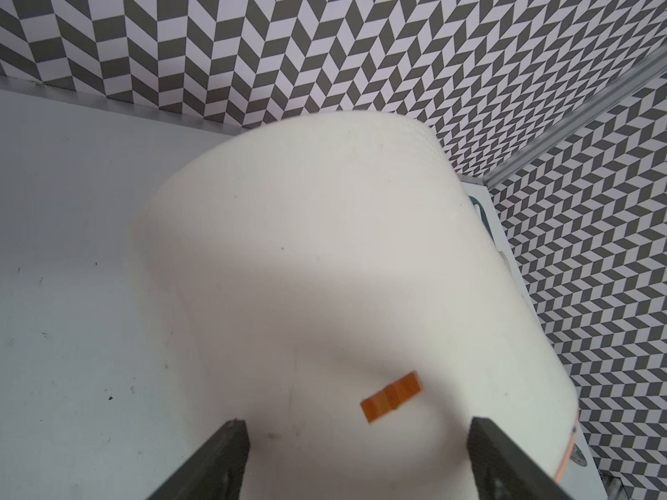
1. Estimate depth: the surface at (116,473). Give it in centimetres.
21.8
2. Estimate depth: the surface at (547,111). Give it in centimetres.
57.1
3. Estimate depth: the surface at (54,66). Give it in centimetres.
29.6
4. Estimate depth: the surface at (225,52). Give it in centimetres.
32.2
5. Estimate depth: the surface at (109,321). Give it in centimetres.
25.2
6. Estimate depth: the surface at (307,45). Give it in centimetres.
33.7
